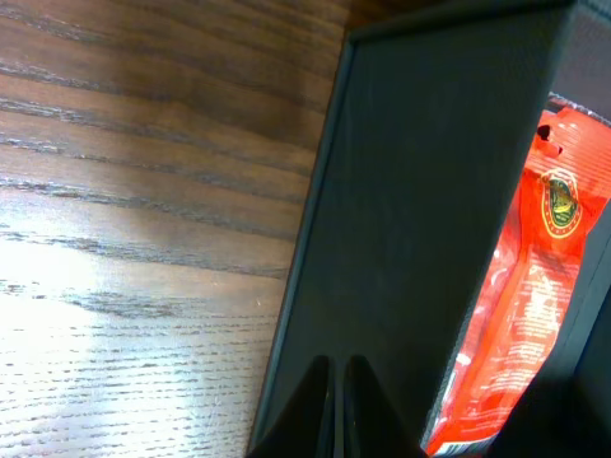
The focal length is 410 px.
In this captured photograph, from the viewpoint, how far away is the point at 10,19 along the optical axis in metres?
0.106

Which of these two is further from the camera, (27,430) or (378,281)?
(27,430)

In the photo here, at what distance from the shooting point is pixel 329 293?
5.18 inches

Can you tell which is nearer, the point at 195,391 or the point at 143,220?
the point at 143,220

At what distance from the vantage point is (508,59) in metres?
0.076

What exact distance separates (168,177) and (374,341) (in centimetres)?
7.8

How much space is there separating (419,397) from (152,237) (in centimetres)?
9.2

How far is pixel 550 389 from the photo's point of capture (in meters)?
0.236

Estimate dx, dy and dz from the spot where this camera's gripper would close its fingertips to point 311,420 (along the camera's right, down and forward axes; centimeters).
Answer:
(-0.5, -0.4, -3.1)

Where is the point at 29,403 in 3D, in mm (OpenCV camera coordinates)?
(-87, 56, 137)

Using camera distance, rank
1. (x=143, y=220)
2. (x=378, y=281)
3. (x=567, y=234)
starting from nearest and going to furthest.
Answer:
(x=378, y=281)
(x=143, y=220)
(x=567, y=234)

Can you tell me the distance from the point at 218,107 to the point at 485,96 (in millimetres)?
79

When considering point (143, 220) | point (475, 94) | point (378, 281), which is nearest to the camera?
point (475, 94)

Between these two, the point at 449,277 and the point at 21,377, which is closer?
the point at 449,277

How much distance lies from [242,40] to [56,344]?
0.359ft

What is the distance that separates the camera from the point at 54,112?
0.375 feet

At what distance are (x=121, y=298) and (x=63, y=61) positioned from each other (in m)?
0.070

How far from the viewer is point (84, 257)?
0.128m

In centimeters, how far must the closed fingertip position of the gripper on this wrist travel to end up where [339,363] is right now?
2.8

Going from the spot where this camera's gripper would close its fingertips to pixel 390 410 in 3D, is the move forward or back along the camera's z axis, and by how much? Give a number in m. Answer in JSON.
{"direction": "back", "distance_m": 0.029}

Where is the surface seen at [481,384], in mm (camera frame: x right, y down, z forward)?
(66, 59, 150)

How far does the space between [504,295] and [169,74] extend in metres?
0.129

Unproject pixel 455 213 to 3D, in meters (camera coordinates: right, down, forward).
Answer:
(0.032, -0.003, 0.085)

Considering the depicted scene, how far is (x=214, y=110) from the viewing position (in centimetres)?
12.8

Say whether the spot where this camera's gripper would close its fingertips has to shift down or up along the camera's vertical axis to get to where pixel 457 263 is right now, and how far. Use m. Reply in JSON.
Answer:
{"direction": "up", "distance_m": 0.027}

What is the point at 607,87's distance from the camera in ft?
0.348

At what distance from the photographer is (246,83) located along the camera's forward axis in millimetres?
128
